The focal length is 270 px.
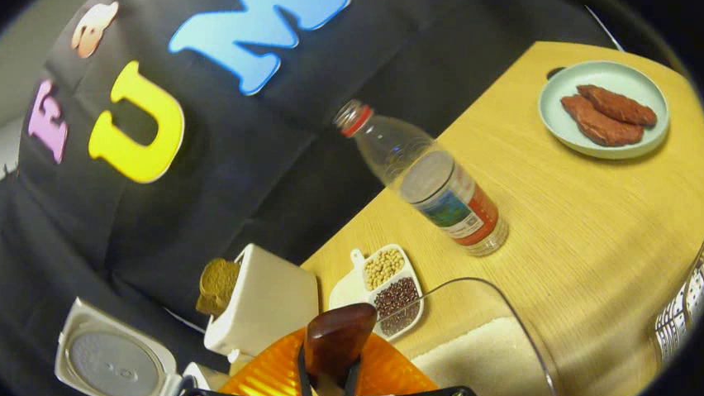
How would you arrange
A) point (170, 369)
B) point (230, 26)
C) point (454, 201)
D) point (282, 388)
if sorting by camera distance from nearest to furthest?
point (282, 388)
point (454, 201)
point (170, 369)
point (230, 26)

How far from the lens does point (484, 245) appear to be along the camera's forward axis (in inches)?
9.90

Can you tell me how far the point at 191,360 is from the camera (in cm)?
65.0

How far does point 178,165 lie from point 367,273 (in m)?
0.507

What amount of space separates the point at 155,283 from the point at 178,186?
405 millimetres

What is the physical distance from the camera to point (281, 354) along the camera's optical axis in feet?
0.313

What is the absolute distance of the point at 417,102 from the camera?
50.8 centimetres

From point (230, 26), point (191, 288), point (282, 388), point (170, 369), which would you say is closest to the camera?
point (282, 388)

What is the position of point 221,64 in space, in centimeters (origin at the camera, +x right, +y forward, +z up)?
(-26.5, 44.8, 32.7)

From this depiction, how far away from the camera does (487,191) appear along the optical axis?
32.1 centimetres

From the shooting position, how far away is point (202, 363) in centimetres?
66.3

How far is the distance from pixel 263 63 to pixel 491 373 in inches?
25.23

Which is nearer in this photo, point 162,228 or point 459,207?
point 459,207

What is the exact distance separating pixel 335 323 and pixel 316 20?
575mm

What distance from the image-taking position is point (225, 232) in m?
0.613

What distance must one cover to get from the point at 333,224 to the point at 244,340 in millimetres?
387

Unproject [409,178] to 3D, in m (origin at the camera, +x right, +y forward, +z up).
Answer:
(0.045, 0.206, 0.017)

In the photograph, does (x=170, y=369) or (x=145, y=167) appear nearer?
(x=170, y=369)

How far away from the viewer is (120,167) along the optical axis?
0.507 metres

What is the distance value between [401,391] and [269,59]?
1.913 ft

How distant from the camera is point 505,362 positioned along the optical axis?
0.157 meters

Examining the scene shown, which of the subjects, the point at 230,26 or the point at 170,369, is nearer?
the point at 170,369

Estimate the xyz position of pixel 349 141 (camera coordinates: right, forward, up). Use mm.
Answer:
(-4, 541, 132)
